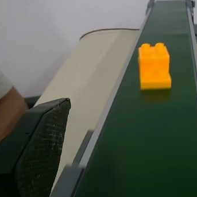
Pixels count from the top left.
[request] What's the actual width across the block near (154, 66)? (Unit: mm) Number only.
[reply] 29
